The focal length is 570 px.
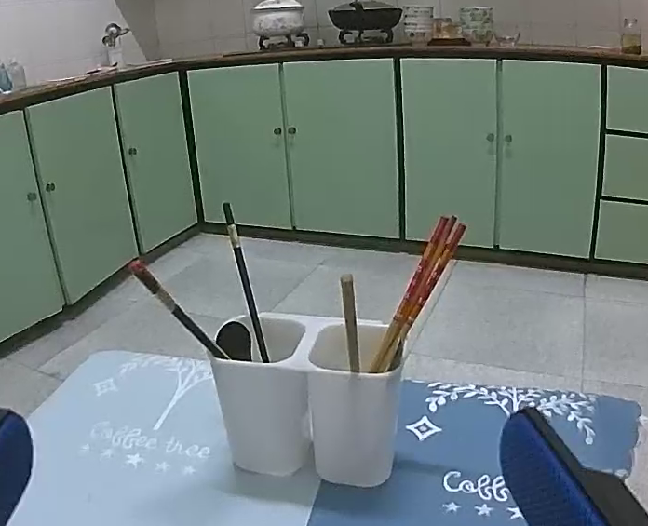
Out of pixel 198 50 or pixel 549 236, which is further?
pixel 198 50

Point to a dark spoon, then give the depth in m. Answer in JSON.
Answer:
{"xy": [236, 341], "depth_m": 0.465}

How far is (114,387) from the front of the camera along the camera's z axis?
0.59m

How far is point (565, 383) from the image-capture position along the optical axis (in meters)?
1.37

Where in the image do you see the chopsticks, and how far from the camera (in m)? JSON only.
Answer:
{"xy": [420, 290], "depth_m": 0.427}

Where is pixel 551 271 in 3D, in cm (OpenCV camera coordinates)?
(83.4, 3.2, 197.0)

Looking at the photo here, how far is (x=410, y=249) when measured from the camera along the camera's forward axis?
2.19 m

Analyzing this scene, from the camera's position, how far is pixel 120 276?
2.09m

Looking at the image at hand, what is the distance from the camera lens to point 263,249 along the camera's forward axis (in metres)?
2.31

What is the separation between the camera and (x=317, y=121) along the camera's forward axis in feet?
6.99

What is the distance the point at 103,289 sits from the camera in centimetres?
203.1

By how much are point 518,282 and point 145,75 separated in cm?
158.7

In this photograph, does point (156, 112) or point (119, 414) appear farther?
point (156, 112)

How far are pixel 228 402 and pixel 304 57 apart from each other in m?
1.83

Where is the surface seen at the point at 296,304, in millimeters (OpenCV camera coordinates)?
(-89, 137, 1865)

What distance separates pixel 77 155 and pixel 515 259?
5.236 feet

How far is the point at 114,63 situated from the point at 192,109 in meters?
0.52

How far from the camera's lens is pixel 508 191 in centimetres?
194.0

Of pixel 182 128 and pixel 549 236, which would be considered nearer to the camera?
pixel 549 236
